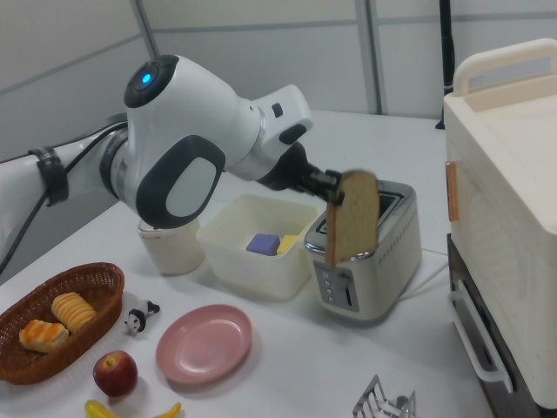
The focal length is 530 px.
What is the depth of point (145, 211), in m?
0.562
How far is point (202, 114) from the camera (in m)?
0.550
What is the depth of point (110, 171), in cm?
60.0
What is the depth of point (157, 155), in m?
0.548
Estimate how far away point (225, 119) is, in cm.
57.0
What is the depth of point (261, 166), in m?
0.633
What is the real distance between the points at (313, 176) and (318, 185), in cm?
4.4
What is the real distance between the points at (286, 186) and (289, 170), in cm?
2.8
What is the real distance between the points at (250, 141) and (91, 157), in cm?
18.8
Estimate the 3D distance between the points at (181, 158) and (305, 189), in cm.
22.3
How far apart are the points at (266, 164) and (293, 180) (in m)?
0.062
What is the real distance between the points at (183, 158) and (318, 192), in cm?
24.9
